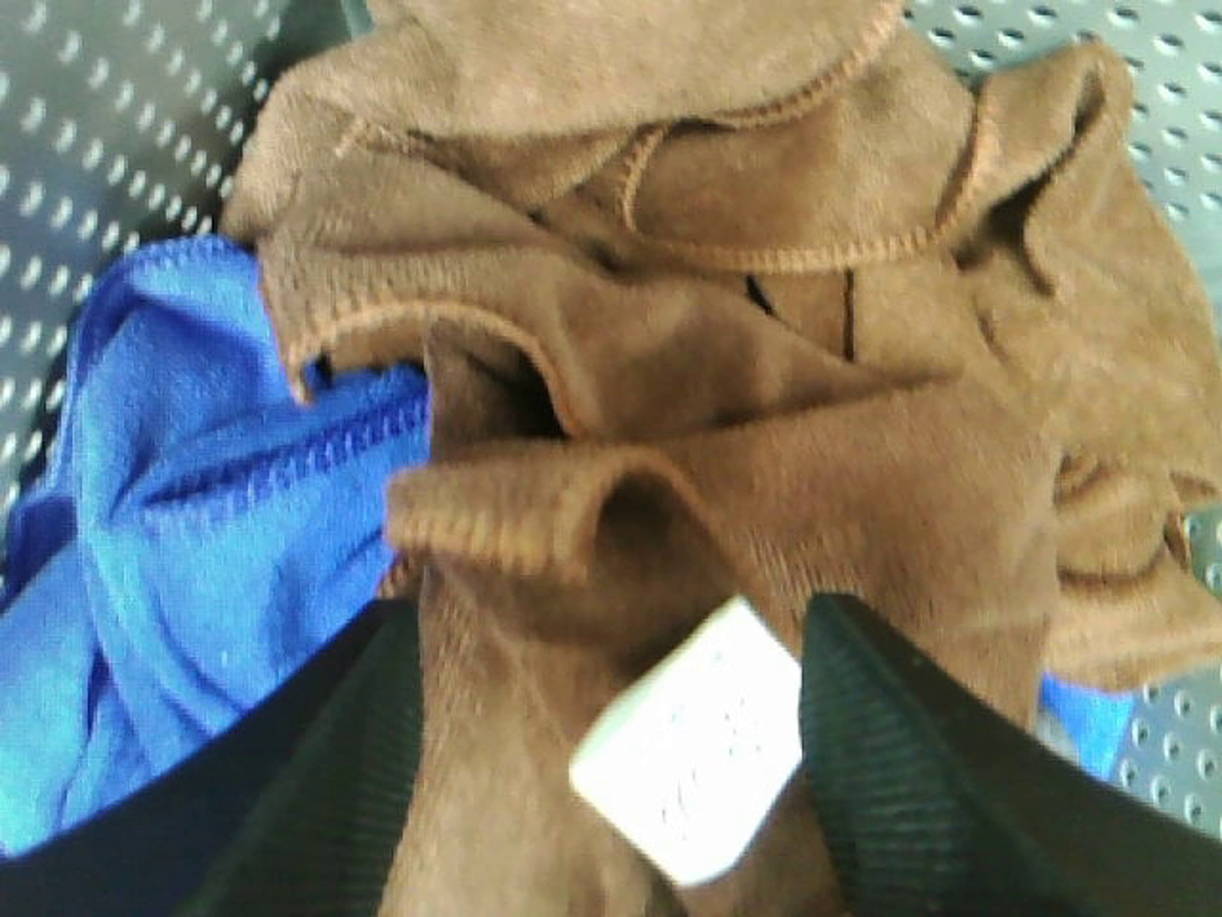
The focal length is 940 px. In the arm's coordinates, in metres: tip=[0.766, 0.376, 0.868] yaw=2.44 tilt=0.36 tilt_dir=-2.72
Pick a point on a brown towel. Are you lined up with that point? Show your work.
Brown towel: pixel (778, 316)
Where the gripper would land: (571, 605)
Offset right in the image ≈ 0.053 m
Offset up in the image ≈ 0.051 m
Image right, in the arm's axes = (cos(yaw), sin(yaw)) = (cos(2.44), sin(2.44)) = (-0.764, 0.645)
Image up, in the arm's axes = (-sin(yaw), cos(yaw)) = (-0.645, -0.764)
Move = offset right × image right + offset up × image up = 0.053 × (-0.764, 0.645) + 0.051 × (-0.645, -0.764) = (-0.073, -0.005) m
Target = tip + move = (0.766, 0.376) + (-0.073, -0.005) = (0.693, 0.371) m
Length of the move = √((-0.073)² + (-0.005)²) = 0.073 m
Lined up (within 0.02 m)? 0.073 ≥ 0.02, so no
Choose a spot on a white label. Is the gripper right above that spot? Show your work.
White label: pixel (690, 759)
Where the gripper would land: (571, 605)
Offset right in the image ≈ 0.017 m
Offset up in the image ≈ -0.020 m
Image right, in the arm's axes = (cos(yaw), sin(yaw)) = (cos(2.44), sin(2.44)) = (-0.764, 0.645)
Image up, in the arm's axes = (-sin(yaw), cos(yaw)) = (-0.645, -0.764)
Move = offset right × image right + offset up × image up = 0.017 × (-0.764, 0.645) + (-0.020) × (-0.645, -0.764) = (0.000, 0.026) m
Target = tip + move = (0.766, 0.376) + (0.000, 0.026) = (0.766, 0.402) m
Length of the move = √(0.000² + 0.026²) = 0.026 m
Lined up (within 0.02 m)? 0.026 ≥ 0.02, so no
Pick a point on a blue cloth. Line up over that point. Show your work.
Blue cloth: pixel (197, 533)
Where the gripper would land: (571, 605)
Offset right in the image ≈ -0.059 m
Offset up in the image ≈ 0.010 m
Image right, in the arm's axes = (cos(yaw), sin(yaw)) = (cos(2.44), sin(2.44)) = (-0.764, 0.645)
Image up, in the arm's axes = (-sin(yaw), cos(yaw)) = (-0.645, -0.764)
Move = offset right × image right + offset up × image up = -0.059 × (-0.764, 0.645) + 0.010 × (-0.645, -0.764) = (0.039, -0.046) m
Target = tip + move = (0.766, 0.376) + (0.039, -0.046) = (0.805, 0.330) m
Length of the move = √(0.039² + (-0.046)²) = 0.060 m
Lined up to begin with (within 0.02 m)? 0.060 ≥ 0.02, so no
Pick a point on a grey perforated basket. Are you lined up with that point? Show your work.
Grey perforated basket: pixel (128, 96)
Where the gripper would land: (571, 605)
Offset right in the image ≈ -0.069 m
Offset up in the image ≈ 0.079 m
Image right, in the arm's axes = (cos(yaw), sin(yaw)) = (cos(2.44), sin(2.44)) = (-0.764, 0.645)
Image up, in the arm's axes = (-sin(yaw), cos(yaw)) = (-0.645, -0.764)
Move = offset right × image right + offset up × image up = -0.069 × (-0.764, 0.645) + 0.079 × (-0.645, -0.764) = (0.002, -0.105) m
Target = tip + move = (0.766, 0.376) + (0.002, -0.105) = (0.768, 0.271) m
Length of the move = √(0.002² + (-0.105)²) = 0.105 m
Lined up (within 0.02 m)? 0.105 ≥ 0.02, so no
